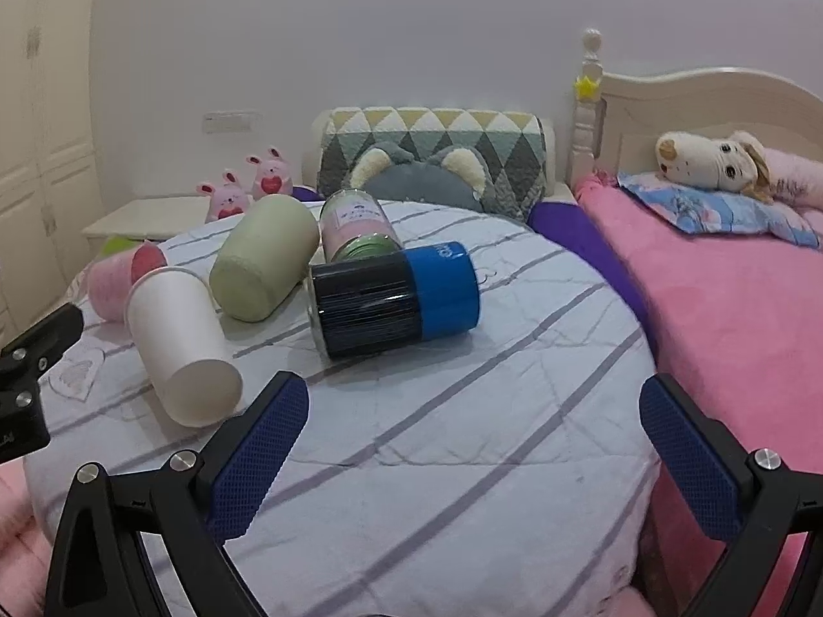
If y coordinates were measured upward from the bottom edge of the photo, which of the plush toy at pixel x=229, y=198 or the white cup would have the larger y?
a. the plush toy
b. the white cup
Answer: a
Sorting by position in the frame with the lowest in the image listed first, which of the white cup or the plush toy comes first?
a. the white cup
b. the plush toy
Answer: a
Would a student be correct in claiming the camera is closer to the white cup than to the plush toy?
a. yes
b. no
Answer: a
